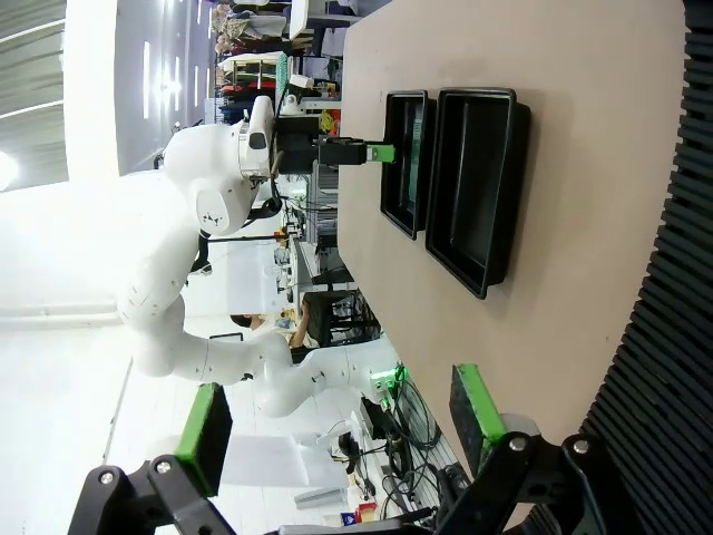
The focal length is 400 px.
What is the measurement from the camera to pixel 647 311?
191mm

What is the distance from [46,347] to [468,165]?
15.966ft

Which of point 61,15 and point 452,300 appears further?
point 61,15

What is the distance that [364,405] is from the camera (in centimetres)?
126.2

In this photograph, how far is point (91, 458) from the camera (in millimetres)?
2562

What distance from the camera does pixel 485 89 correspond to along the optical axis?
0.322 meters

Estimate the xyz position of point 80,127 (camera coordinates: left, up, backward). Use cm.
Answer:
(288.1, 154.4, -327.8)

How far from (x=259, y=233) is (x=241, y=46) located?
3.343m

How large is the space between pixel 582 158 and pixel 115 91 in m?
4.460

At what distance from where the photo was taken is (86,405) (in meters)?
3.018

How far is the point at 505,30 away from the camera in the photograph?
0.319 meters

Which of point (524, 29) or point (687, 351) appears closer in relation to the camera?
point (687, 351)

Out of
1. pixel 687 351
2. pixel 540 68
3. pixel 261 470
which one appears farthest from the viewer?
pixel 261 470

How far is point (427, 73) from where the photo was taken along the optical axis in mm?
489

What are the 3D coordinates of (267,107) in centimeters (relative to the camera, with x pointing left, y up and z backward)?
(12.5, 23.4, -51.6)

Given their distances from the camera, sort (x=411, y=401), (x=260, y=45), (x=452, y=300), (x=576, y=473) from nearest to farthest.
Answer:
(x=576, y=473), (x=452, y=300), (x=411, y=401), (x=260, y=45)

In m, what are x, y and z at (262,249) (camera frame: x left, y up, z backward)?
(0.683, 0.194, -2.811)

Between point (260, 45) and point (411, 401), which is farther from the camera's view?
point (260, 45)

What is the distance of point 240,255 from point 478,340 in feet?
8.258

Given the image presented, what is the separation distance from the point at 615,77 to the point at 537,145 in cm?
10.1

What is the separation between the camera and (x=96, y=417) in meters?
2.936

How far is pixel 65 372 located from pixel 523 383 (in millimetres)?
4423

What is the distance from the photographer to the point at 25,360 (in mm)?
3265
